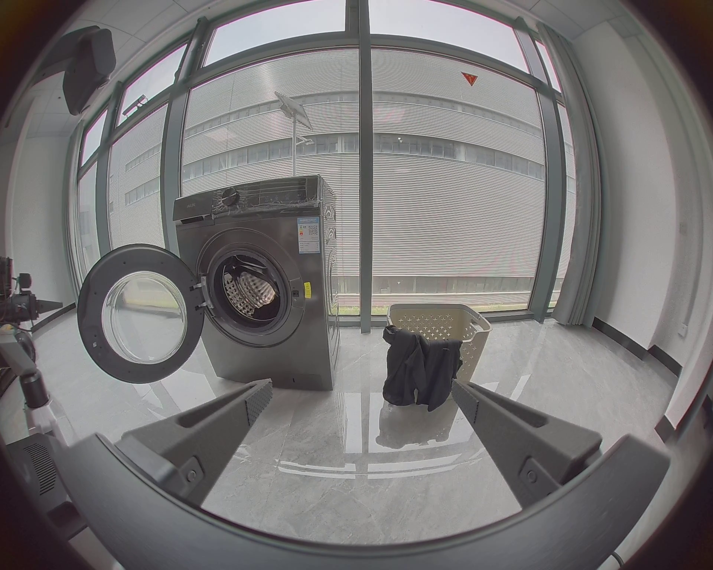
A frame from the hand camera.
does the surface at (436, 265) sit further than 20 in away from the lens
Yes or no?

yes

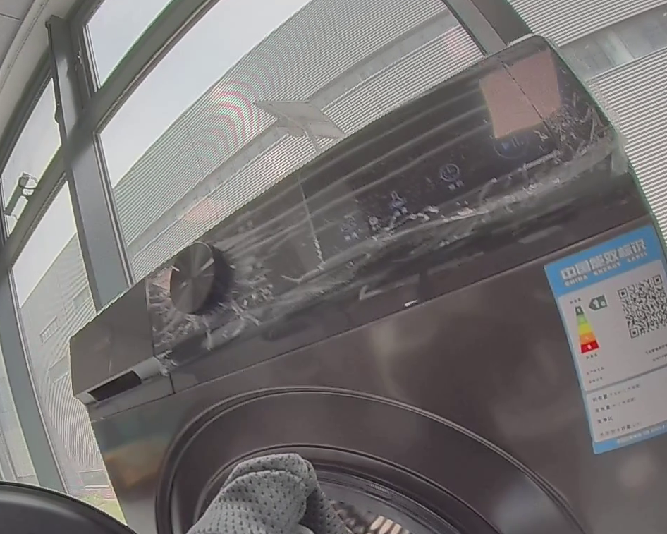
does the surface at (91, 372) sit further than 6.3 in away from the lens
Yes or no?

yes

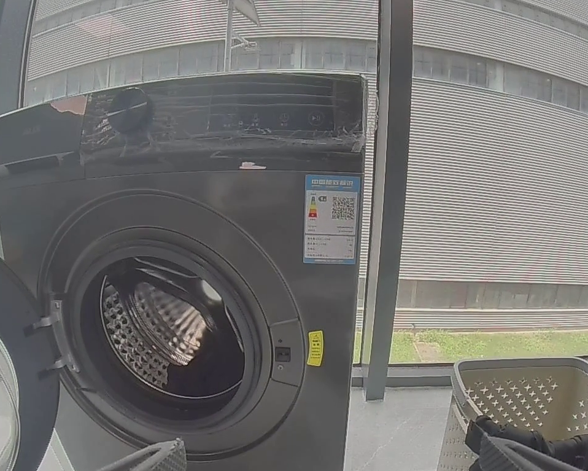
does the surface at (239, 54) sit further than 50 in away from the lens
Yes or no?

no

